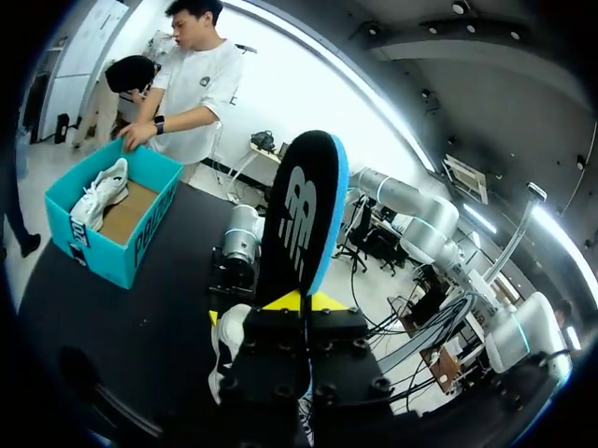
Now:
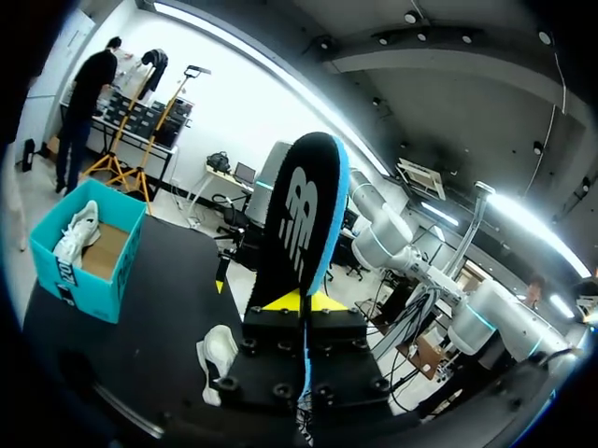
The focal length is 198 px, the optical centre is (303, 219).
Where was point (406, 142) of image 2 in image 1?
[454, 138]
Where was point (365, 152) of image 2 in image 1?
[413, 145]
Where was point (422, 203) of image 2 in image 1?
[464, 205]
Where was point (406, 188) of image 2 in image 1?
[450, 186]
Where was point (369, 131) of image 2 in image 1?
[418, 123]
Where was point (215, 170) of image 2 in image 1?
[259, 148]
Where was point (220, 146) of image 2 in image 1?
[265, 124]
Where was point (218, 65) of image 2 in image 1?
[263, 45]
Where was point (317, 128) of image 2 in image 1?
[366, 117]
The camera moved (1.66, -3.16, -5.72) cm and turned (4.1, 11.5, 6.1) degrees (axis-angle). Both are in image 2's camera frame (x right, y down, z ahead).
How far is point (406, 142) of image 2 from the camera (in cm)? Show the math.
Match in image 1: (454, 138)
Lens distortion: too large to triangulate
Estimated depth ≈ 426.5 cm
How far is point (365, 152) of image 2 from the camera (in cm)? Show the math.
Match in image 1: (413, 145)
Lens distortion: too large to triangulate
Estimated depth ≈ 427.1 cm
